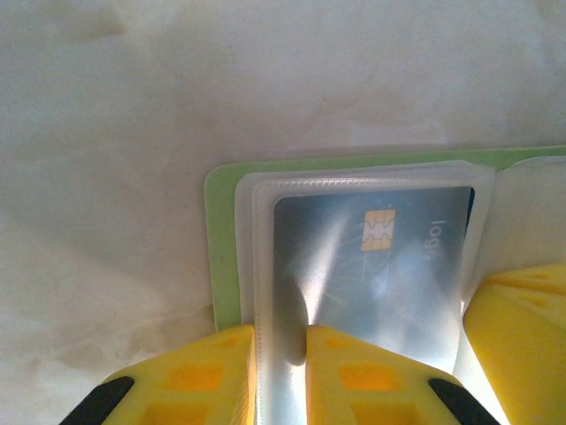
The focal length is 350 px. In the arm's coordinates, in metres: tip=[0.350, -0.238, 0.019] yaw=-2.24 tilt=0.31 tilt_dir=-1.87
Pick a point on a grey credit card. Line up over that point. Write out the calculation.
Grey credit card: pixel (366, 261)
Where the gripper would land: (276, 335)
Error right in the image ≈ 0.025 m
Error up in the image ≈ 0.020 m
Image right, in the arm's axes = (cos(yaw), sin(yaw)) = (cos(-2.24), sin(-2.24)) = (-0.620, -0.784)
Image up, in the arm's axes = (-sin(yaw), cos(yaw)) = (0.784, -0.620)
Move = error right × image right + error up × image up = 0.025 × (-0.620, -0.784) + 0.020 × (0.784, -0.620) = (0.000, -0.032) m
New position = tip + move = (0.350, -0.238) + (0.000, -0.032) = (0.350, -0.270) m
Distance to move = √(0.000² + (-0.032)²) = 0.032 m
Lined up already (within 0.02 m)? 0.032 ≥ 0.02, so no
